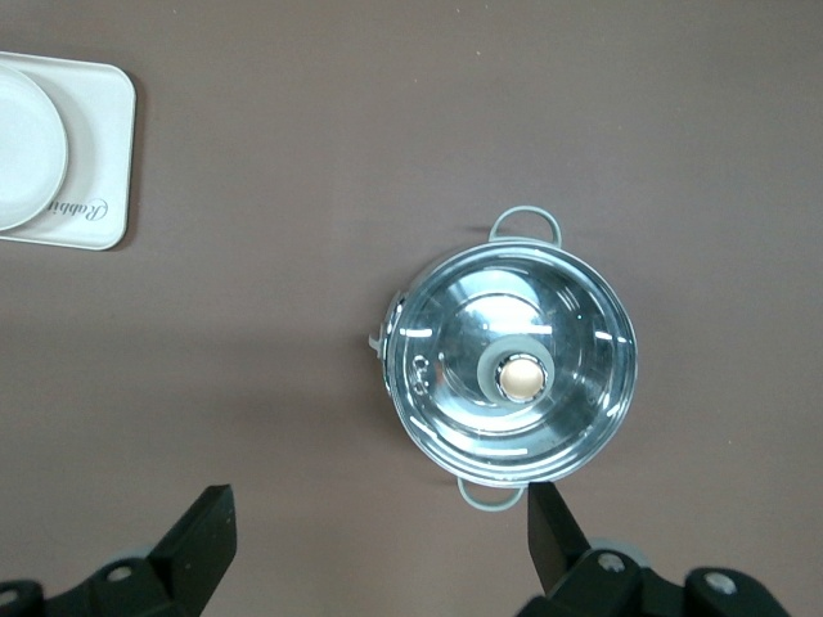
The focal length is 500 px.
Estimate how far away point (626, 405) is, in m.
0.478
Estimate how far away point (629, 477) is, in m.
0.616
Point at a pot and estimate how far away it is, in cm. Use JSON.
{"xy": [507, 350], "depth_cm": 44.2}
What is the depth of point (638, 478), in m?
0.616
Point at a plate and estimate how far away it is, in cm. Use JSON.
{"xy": [32, 134], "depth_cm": 59.9}
